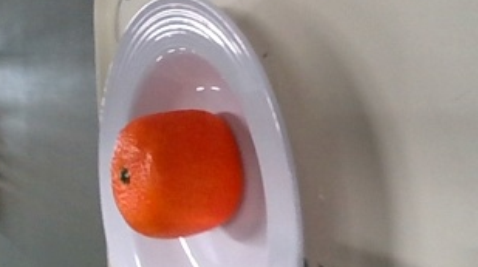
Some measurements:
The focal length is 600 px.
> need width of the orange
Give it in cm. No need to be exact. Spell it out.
Seven centimetres
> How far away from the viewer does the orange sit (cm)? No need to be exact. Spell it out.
Twenty-nine centimetres
